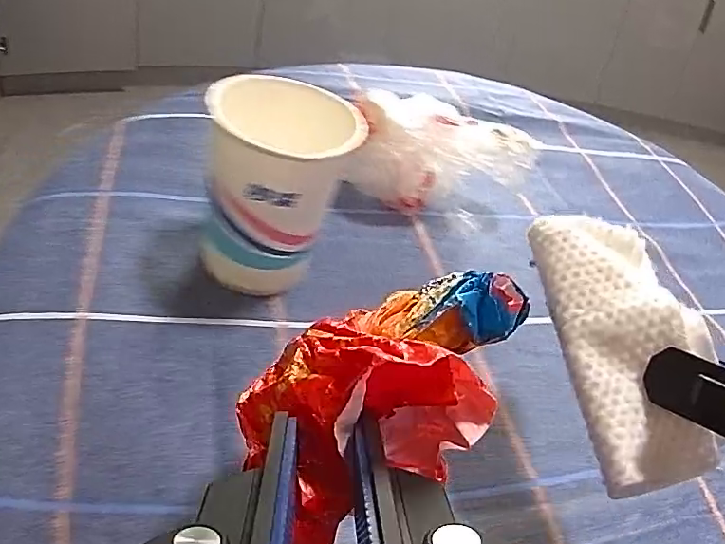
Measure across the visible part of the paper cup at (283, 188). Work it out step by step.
Real size ~ 10.1 cm
Edge pixels: (281, 291), (287, 79)
Size in the image = sqrt((287 - 281)**2 + (291 - 79)**2) = 212 px
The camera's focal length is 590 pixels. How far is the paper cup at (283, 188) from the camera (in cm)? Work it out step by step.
Depth = focal length * real size / size in the image = 590 * 10.1 / 212 = 28.1 cm
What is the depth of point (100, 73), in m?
1.67
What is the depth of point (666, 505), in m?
0.22
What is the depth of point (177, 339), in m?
0.25
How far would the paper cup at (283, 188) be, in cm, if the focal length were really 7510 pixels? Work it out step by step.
Depth = focal length * real size / size in the image = 7510 * 10.1 / 212 = 357.8 cm
